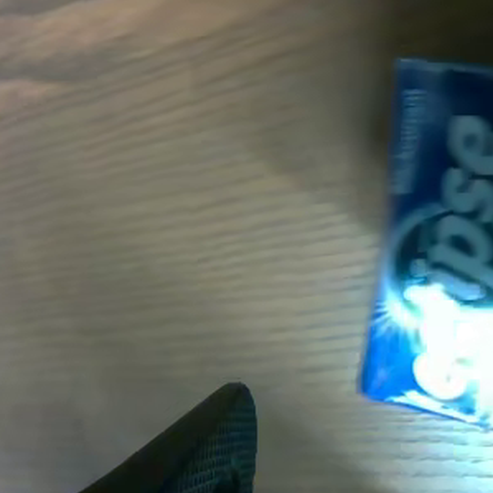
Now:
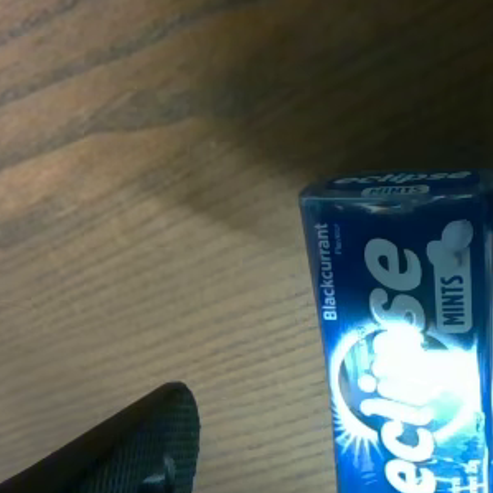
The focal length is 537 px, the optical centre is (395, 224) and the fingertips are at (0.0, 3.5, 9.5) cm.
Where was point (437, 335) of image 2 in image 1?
out of view
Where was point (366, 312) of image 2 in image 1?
[437, 192]
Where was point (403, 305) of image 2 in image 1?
[478, 191]
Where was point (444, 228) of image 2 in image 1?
out of view
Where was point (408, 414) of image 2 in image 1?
[452, 308]
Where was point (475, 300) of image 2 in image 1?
out of view
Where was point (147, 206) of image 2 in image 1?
[224, 63]
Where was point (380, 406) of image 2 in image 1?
[426, 294]
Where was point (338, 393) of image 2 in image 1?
[387, 272]
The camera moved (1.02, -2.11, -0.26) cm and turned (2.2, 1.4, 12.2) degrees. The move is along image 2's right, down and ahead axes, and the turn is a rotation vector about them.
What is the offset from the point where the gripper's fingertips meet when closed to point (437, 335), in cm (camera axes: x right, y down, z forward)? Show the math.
Same point in image 1: out of view, so can't triangulate
Estimated depth ~ 10.5 cm
Right of the camera = (x - centre x) * depth / focal length = (437 - 395) * 10.5 / 537 = 0.8 cm
Down from the camera = (y - centre y) * depth / focal length = (335 - 224) * 10.5 / 537 = 2.2 cm
From the fingertips = (right, down, depth) - fingertips = (0.8, 2.2, 10.5) - (0.0, 3.5, 9.5) = (0.8, -1.3, 1.0) cm
Between the fingers? maybe
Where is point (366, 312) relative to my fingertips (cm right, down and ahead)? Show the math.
Same point in image 1: (437, 192)
Lens distortion: small
Corrected for the turn = (437, 192) rotated by (-2.2, -1.4, -12.2) degrees = (418, 206)
Shift in y = 206 - 312 = -106 px
Pixels from centre = 206 - 224 = -18 px
Depth = (focal length * move down - pixels from centre * move ahead) / shift = (537 * (-2.11) - (-18) * (-0.26)) / (-106) = (-1133.07 - 4.68) / (-106) = -1137.75 / (-106) = 10.7 cm
Right of the camera = (x - centre x) * depth / focal length = (366 - 395) * 10.7 / 537 = -0.6 cm
Down from the camera = (y - centre y) * depth / focal length = (312 - 224) * 10.7 / 537 = 1.8 cm
From the fingertips = (right, down, depth) - fingertips = (-0.6, 1.8, 10.7) - (0.0, 3.5, 9.5) = (-0.6, -1.7, 1.2) cm
Between the fingers? no
